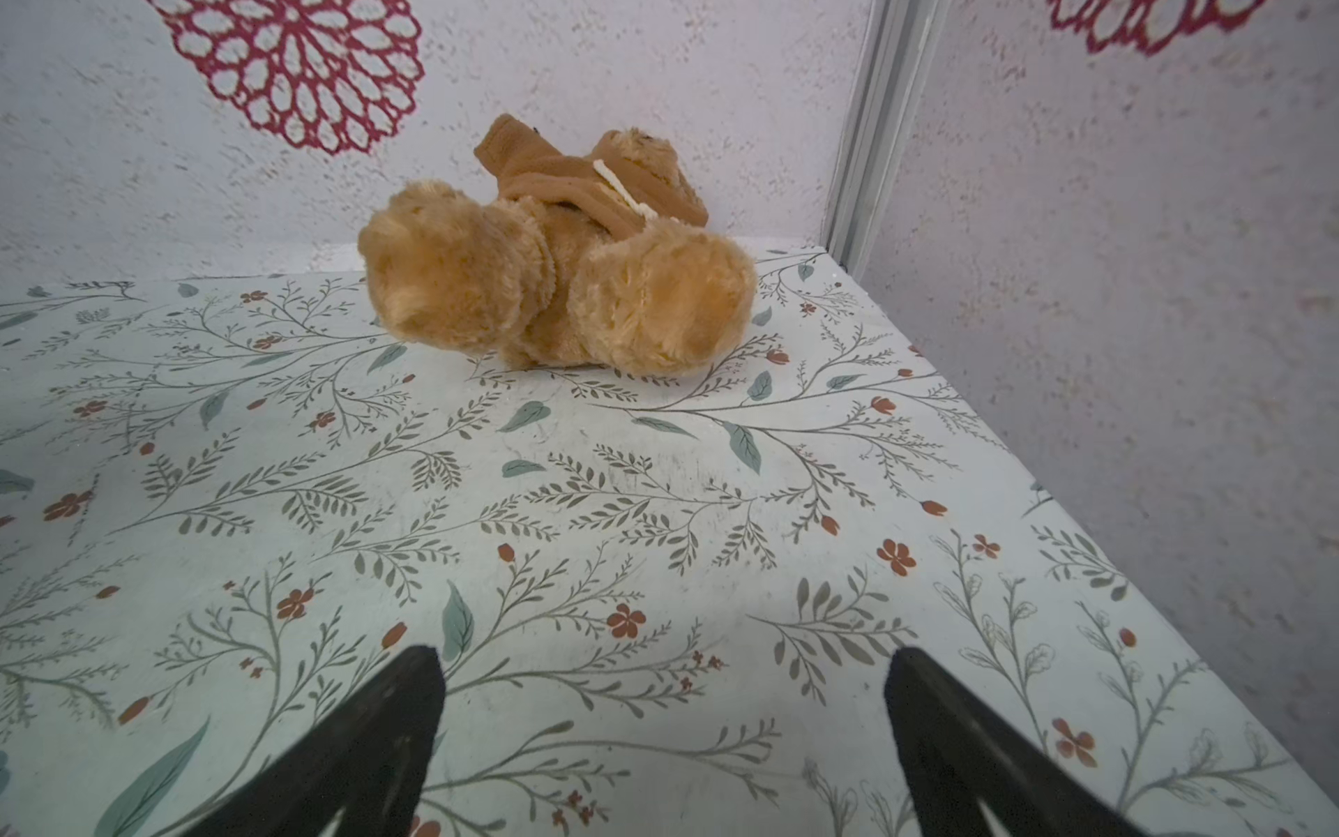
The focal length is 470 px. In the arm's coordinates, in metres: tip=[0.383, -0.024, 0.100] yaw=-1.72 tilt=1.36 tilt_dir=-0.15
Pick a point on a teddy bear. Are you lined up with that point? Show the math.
Teddy bear: pixel (559, 277)
Going straight down, the gripper lands at: (664, 812)
Gap right in the picture ≈ -0.062 m
Gap up in the picture ≈ 0.211 m
Picture right, in the arm's axes = (cos(yaw), sin(yaw)) = (cos(-1.72), sin(-1.72)) = (-0.149, -0.989)
Picture up, in the arm's axes = (-sin(yaw), cos(yaw)) = (0.989, -0.149)
Move = gap right × picture right + gap up × picture up = -0.062 × (-0.149, -0.989) + 0.211 × (0.989, -0.149) = (0.218, 0.030) m
Goal = tip + move = (0.383, -0.024) + (0.218, 0.030) = (0.601, 0.006) m
Length of the move = √(0.218² + 0.030²) = 0.220 m
Lined up (within 0.02 m)? 0.220 ≥ 0.02, so no
